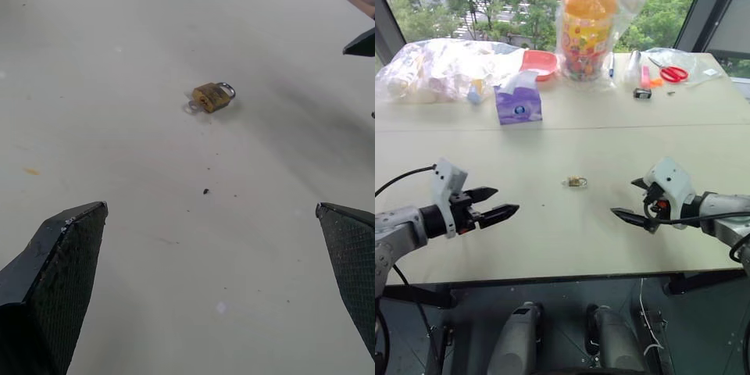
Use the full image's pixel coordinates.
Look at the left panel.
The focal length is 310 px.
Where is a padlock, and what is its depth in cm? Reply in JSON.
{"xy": [210, 98], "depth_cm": 21.6}
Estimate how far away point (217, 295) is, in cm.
13.6
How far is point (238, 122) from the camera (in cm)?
22.0
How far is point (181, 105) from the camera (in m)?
0.207
